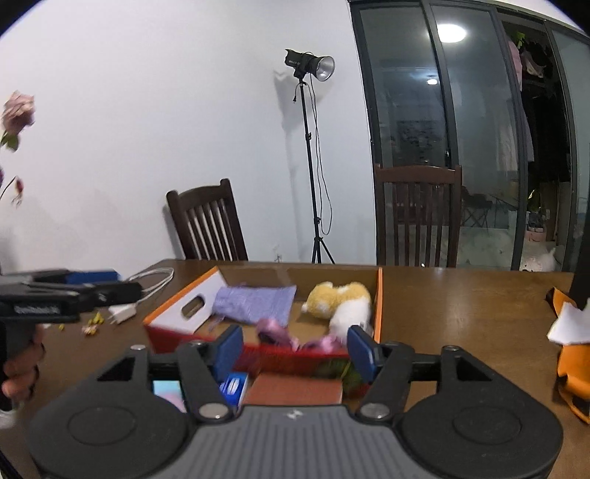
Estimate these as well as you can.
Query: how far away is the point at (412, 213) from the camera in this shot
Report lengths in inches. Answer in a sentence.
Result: Looking through the camera, the point at (412, 213) is about 48.0 inches away.
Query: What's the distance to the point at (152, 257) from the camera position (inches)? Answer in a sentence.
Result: The point at (152, 257) sits 34.3 inches from the camera.
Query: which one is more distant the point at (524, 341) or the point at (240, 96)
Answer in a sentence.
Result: Of the point at (524, 341) and the point at (240, 96), the more remote from the camera is the point at (240, 96).
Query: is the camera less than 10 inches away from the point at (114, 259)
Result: no
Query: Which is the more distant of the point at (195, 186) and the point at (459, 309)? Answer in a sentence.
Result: Measured from the camera, the farther of the point at (195, 186) and the point at (459, 309) is the point at (195, 186).
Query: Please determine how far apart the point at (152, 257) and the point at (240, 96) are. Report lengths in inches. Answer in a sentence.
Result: The direct distance between the point at (152, 257) and the point at (240, 96) works out to 39.8 inches.
